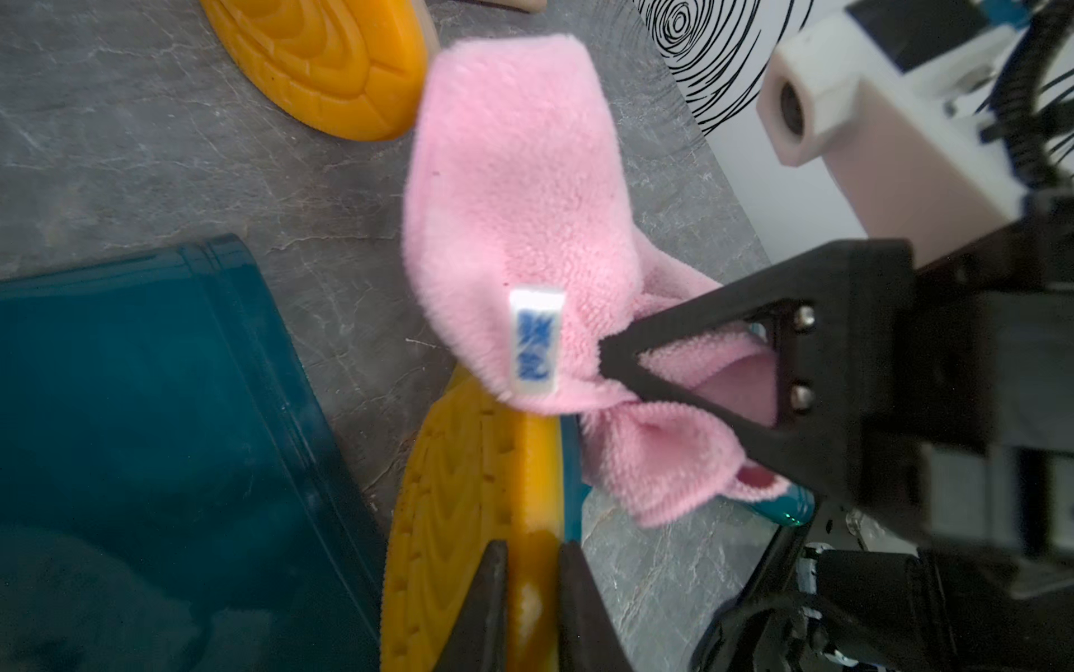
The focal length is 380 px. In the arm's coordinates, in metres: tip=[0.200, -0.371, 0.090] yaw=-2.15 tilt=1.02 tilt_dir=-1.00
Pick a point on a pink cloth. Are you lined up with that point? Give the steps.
Pink cloth: at (516, 206)
Where the gripper would land, going straight down: (424, 539)
Gap right in the image ≈ -0.015 m, after correcting for the viewing angle (in raw pixels, the point is right of the landing spot)
Gap up in the image ≈ 0.088 m
Image right, in the arm's axes = (cos(yaw), sin(yaw)) = (cos(-2.15), sin(-2.15)) = (-0.547, -0.837)
Image up, in the arm's axes = (-sin(yaw), cos(yaw)) = (0.837, -0.547)
Move = gap right × image right + gap up × image up = -0.015 × (-0.547, -0.837) + 0.088 × (0.837, -0.547) = (0.082, -0.036) m
New position = tip + move = (0.200, -0.371) + (0.082, -0.036) = (0.282, -0.407) m
Length of the move = √(0.082² + (-0.036)²) = 0.090 m
Lined up (within 0.02 m)? 0.090 ≥ 0.02, so no
